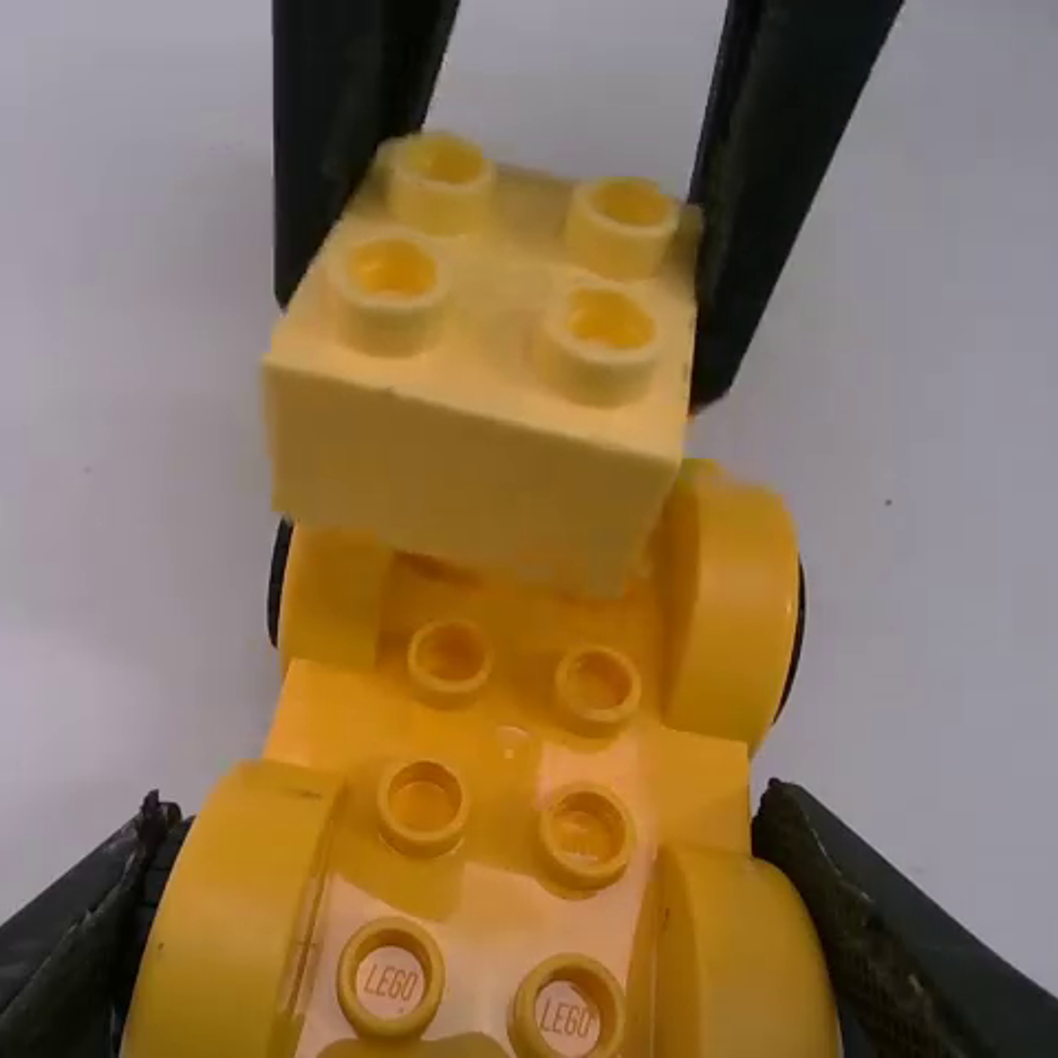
Does the lighter yellow block stretch wider than 1 cm?
Answer:
yes
distance from camera to the lighter yellow block? (in centimetres)
Answer:
6.8 cm
